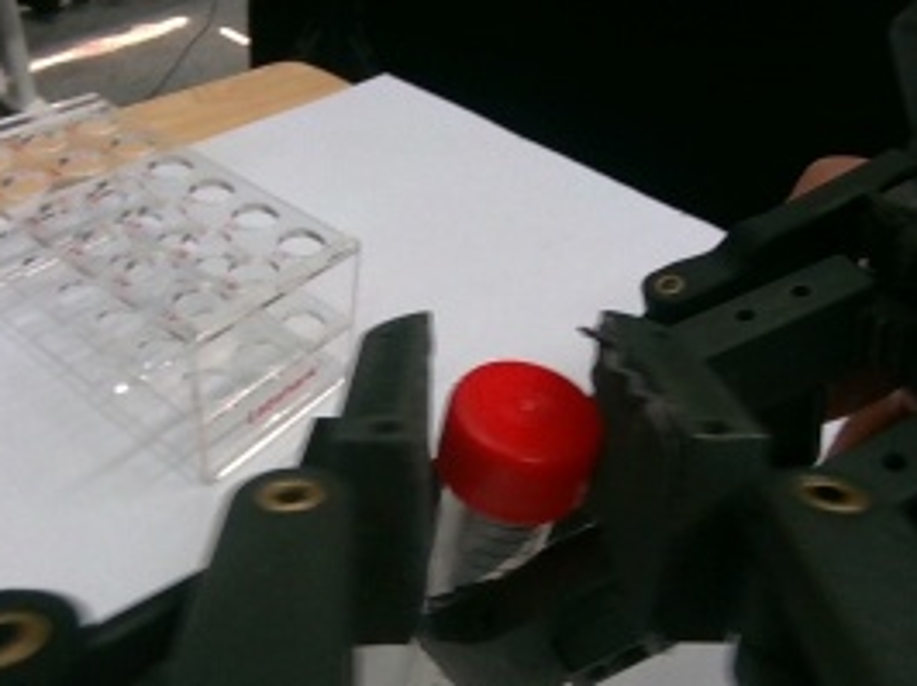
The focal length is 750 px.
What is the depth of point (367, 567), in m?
0.079
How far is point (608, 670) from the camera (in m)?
0.112
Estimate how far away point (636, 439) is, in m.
0.090
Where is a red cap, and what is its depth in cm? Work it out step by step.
Pixel: (518, 439)
Edge pixels: (447, 419), (591, 467)
Apparent size = √((591 − 447)² + (467 − 419)²) = 152 px
Actual size ≈ 1.9 cm
Depth = focal length × actual size / apparent size = 750 × 1.9 / 152 = 9.4 cm
